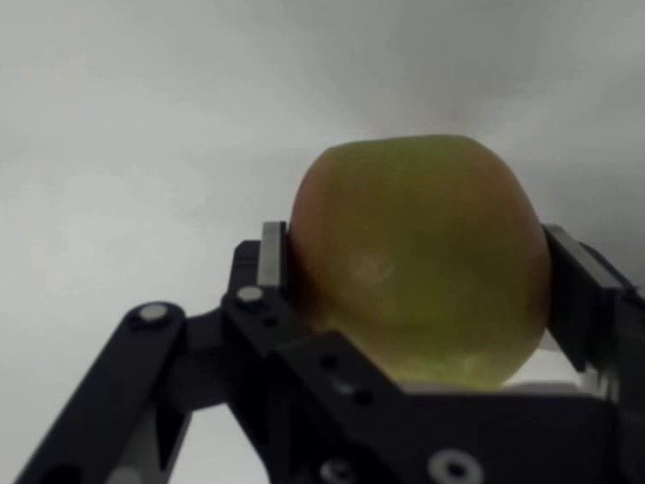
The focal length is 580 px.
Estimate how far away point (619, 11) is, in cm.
15.5
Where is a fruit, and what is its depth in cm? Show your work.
Position in the image: (416, 231)
Endpoints: (294, 262), (549, 262)
Size in pixels = 549 - 294 = 255 px
Physical size ≈ 6.2 cm
Distance = focal length · physical size / size in pixels = 580 · 6.2 / 255 = 14.1 cm
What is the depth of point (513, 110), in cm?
17.9
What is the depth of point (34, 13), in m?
0.197
